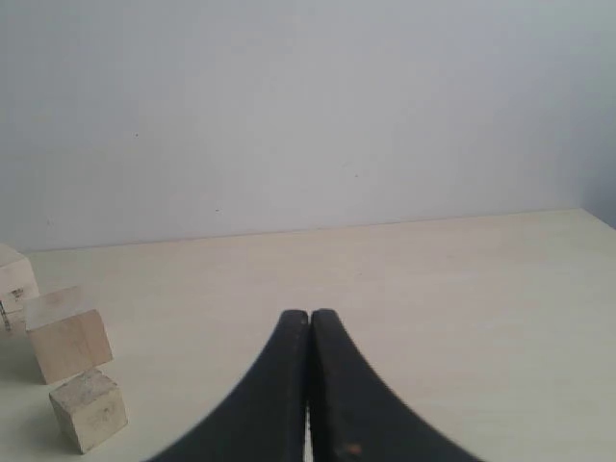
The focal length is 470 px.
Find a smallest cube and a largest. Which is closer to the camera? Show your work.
Smallest cube: at (88, 412), depth ≈ 35.8 cm
Largest: at (14, 283), depth ≈ 54.4 cm
Depths: 35.8 < 54.4
Closer to the camera: smallest cube
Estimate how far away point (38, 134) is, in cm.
61.7
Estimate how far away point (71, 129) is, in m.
0.617
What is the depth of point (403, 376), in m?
0.415
